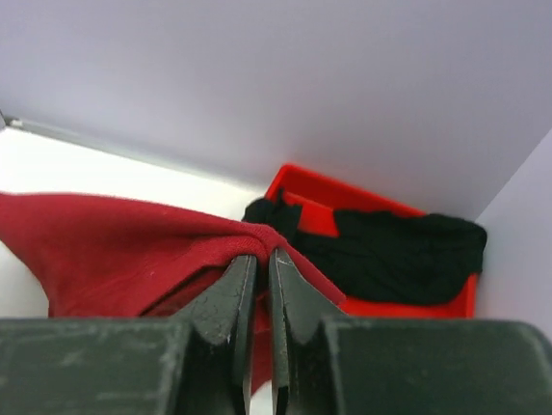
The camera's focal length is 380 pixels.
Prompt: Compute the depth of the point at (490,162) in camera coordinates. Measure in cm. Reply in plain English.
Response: Along the camera's viewing axis, the point at (490,162) is 71.5 cm out.

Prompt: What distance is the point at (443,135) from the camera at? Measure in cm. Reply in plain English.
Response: The distance from the camera to the point at (443,135) is 69.9 cm.

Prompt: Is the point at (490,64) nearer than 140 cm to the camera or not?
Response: yes

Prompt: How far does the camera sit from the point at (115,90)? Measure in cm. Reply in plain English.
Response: In this image, the depth of the point at (115,90) is roughly 81.4 cm.

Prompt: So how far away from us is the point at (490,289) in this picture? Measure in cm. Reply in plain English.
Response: Seen from the camera, the point at (490,289) lies at a depth of 68.3 cm.

